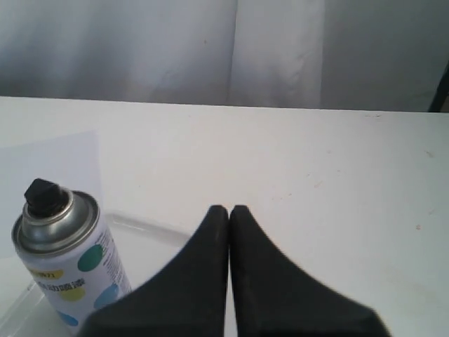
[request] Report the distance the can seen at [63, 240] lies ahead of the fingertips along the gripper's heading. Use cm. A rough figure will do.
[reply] 10
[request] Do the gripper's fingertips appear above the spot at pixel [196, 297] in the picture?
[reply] Yes
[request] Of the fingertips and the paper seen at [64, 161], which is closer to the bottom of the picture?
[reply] The fingertips
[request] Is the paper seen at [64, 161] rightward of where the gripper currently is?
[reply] No
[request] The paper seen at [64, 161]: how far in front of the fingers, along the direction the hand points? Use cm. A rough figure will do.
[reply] 37
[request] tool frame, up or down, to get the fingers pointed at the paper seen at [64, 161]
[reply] down
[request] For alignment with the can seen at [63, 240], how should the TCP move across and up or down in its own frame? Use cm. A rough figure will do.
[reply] 11 to the left, then 6 down
